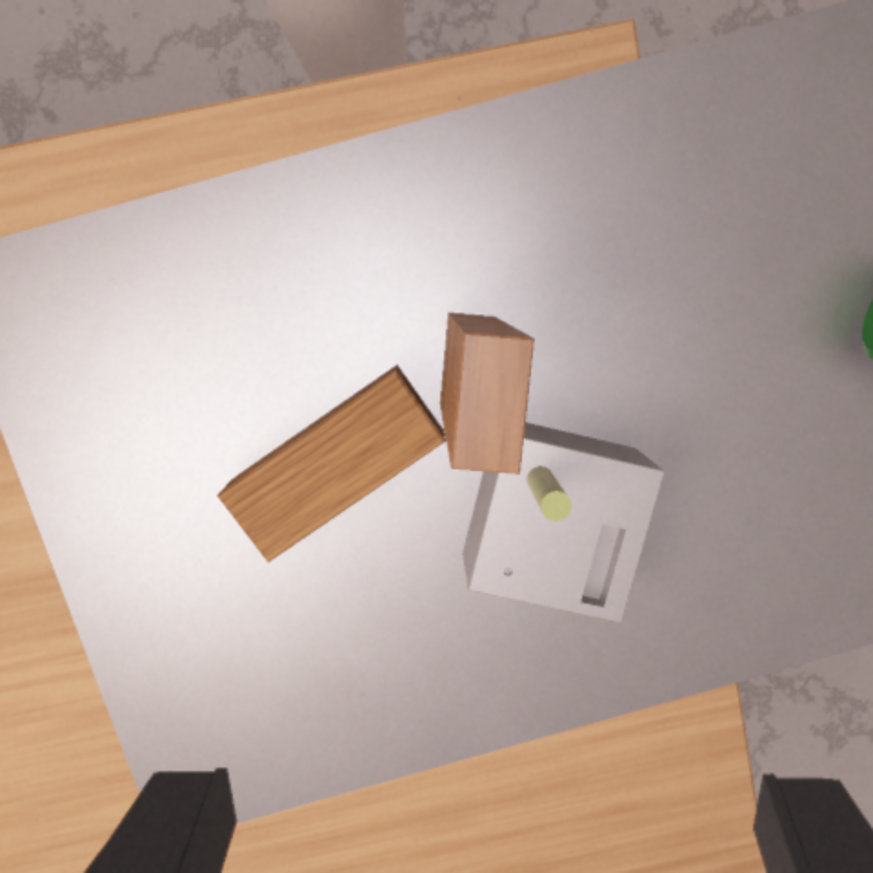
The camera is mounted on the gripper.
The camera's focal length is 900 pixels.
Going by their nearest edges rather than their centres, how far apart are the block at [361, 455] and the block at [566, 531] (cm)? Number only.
2.5
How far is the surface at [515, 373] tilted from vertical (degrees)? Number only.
90
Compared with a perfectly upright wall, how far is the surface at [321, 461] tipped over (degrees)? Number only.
90
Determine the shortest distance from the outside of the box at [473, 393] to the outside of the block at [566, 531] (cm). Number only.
0.7
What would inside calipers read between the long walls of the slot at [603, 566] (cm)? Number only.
1.2
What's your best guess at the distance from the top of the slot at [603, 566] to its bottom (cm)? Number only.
1.1
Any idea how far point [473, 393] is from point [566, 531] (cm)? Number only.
13.6
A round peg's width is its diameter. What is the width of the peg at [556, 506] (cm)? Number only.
1.2
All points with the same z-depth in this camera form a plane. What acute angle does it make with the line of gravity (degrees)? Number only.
80
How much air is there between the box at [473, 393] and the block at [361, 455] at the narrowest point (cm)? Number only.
0.6
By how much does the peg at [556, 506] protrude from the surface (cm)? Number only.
4.8
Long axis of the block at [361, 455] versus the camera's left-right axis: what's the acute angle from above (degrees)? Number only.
35
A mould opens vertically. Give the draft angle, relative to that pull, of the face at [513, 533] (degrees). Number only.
90
